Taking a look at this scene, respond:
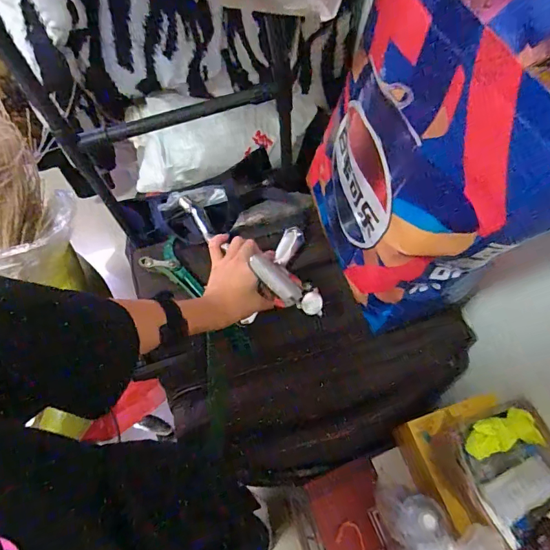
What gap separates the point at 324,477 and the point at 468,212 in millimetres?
576

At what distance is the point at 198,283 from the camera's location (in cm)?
62.4

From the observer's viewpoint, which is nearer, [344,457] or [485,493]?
[485,493]

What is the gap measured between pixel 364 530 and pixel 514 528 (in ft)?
0.834

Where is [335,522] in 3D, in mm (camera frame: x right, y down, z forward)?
(100, 414, 711)

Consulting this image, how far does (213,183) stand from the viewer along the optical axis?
0.721 metres

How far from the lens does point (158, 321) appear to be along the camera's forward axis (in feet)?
1.510

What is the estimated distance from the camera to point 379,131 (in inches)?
15.04

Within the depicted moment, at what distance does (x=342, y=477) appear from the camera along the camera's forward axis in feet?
2.404

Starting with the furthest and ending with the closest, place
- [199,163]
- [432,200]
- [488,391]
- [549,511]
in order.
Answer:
[199,163], [488,391], [549,511], [432,200]

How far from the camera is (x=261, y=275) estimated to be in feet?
1.672

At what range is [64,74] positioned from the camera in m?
0.681

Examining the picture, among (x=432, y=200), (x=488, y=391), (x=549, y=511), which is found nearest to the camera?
(x=432, y=200)

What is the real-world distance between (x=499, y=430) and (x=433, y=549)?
0.554 ft

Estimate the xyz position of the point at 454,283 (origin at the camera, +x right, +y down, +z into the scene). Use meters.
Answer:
(0.269, 0.012, 0.636)

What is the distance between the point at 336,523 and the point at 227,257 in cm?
49.1

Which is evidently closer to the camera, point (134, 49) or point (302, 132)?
point (134, 49)

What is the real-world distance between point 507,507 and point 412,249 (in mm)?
380

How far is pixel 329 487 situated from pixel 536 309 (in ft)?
1.451

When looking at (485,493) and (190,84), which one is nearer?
(485,493)

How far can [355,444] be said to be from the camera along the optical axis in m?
0.690

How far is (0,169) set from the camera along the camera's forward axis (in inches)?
23.79

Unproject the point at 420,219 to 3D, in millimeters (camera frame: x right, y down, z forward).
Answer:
(129, -50, 377)
